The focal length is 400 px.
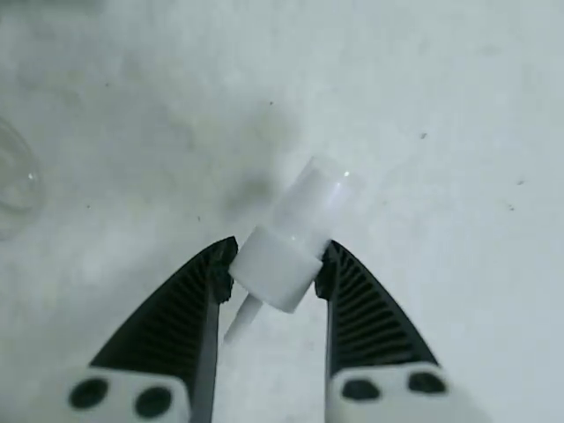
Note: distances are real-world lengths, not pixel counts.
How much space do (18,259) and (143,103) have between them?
72 millimetres

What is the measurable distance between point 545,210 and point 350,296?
0.107m

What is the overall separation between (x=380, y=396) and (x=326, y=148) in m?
0.091

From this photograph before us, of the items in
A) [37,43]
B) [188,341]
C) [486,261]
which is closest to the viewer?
[188,341]

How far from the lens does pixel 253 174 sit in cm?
14.4

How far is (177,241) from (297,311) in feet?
0.181

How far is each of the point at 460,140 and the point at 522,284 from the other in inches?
2.76

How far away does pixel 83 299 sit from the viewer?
0.148 m

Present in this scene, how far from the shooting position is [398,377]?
0.256ft

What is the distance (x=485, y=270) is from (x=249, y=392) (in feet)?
0.363

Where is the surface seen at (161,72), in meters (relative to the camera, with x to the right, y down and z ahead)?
(-0.042, -0.046, 0.132)

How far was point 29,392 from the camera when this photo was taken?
0.154m

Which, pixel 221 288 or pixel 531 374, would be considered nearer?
pixel 221 288

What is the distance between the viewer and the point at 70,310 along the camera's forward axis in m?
0.149

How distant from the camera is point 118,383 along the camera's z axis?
0.075 m

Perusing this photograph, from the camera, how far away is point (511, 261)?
0.166 meters

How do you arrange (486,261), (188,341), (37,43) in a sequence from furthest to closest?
1. (486,261)
2. (37,43)
3. (188,341)

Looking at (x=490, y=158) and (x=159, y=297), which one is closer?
(x=159, y=297)

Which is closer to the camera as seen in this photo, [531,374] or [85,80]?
[85,80]

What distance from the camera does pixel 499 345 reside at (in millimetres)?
176

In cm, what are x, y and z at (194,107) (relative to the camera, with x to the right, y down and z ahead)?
(-3.2, -3.6, 13.6)

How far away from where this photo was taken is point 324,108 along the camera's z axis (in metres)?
0.141

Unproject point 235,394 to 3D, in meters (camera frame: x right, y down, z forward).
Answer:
(-0.022, 0.077, 0.168)
